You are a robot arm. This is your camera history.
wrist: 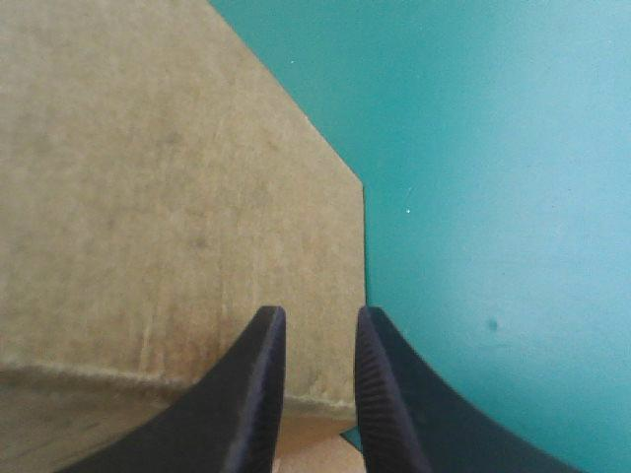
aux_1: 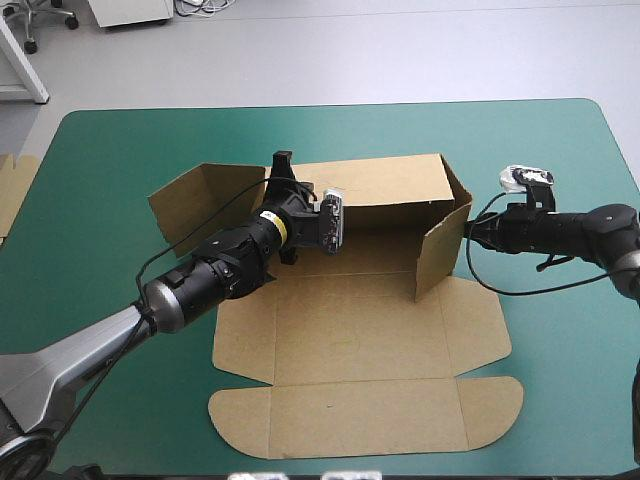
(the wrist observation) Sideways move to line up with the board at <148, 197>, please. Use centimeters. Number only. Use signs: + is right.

-4

